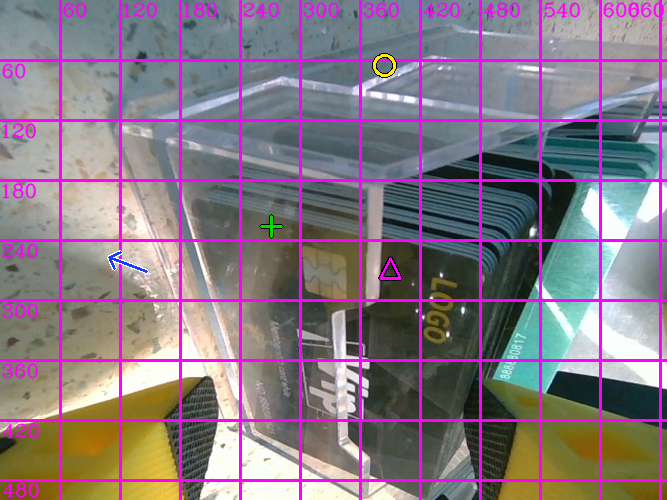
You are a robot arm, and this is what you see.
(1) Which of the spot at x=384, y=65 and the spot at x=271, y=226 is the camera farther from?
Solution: The spot at x=384, y=65.
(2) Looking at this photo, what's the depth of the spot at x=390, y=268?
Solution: About 2.6 inches.
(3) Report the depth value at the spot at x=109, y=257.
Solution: About 3.1 inches.
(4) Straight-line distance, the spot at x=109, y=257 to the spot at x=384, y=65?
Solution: About 2.9 inches.
